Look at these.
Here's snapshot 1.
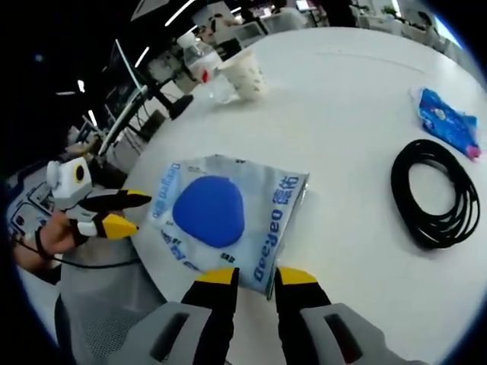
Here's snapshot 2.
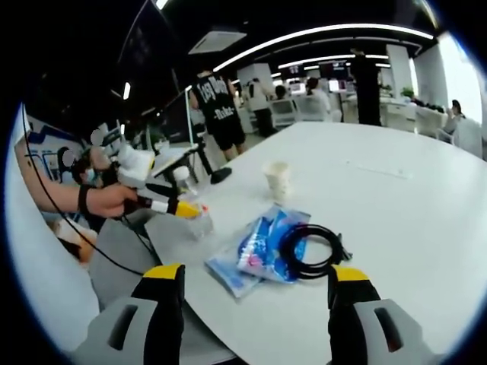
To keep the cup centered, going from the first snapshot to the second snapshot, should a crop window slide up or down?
down
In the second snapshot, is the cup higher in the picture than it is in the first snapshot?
no
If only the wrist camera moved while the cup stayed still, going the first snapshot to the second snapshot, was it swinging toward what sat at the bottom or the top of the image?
the top
